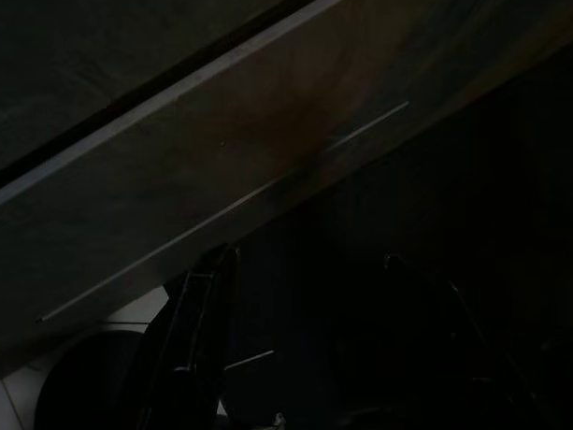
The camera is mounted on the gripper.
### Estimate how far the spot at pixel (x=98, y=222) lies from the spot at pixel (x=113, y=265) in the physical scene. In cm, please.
15.5 cm

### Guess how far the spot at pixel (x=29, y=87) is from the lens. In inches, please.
4.9 in

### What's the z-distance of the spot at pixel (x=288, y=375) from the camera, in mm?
734 mm

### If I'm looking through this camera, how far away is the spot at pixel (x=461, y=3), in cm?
24.6 cm

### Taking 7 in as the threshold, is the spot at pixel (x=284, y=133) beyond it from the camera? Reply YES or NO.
YES

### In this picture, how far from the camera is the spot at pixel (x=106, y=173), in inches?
7.8 in

